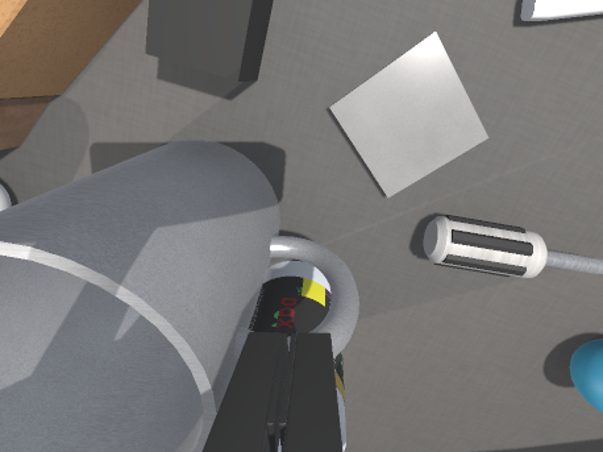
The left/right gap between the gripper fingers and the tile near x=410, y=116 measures 45 millimeters right.
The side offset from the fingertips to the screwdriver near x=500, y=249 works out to 88 millimeters right.
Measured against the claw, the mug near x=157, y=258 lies left.
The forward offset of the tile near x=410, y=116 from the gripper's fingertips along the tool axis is 85 millimeters.
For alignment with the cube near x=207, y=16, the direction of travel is left.
